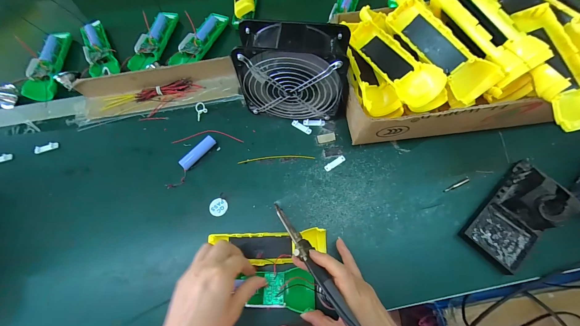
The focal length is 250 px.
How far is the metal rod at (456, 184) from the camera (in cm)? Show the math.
Edges: (442, 192), (469, 178)
Actual span ~ 4.6 cm
Span in pixels = sqrt((469 - 442)**2 + (192 - 178)**2) = 30 px
Depth = focal length * actual span / span in pixels = 250 * 4.6 / 30 = 38.3 cm
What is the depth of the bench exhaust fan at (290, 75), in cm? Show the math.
Edges: (232, 62), (348, 62)
Actual span ~ 17.7 cm
Span in pixels = 348 - 232 = 116 px
Depth = focal length * actual span / span in pixels = 250 * 17.7 / 116 = 38.1 cm
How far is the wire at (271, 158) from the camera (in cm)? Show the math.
Edges: (238, 161), (315, 157)
Actual span ~ 12.6 cm
Span in pixels = sqrt((315 - 238)**2 + (161 - 157)**2) = 77 px
Depth = focal length * actual span / span in pixels = 250 * 12.6 / 77 = 40.9 cm
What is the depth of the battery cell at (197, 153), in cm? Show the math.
Edges: (181, 167), (213, 138)
Actual span ~ 7.0 cm
Span in pixels = sqrt((213 - 181)**2 + (167 - 138)**2) = 43 px
Depth = focal length * actual span / span in pixels = 250 * 7.0 / 43 = 40.7 cm
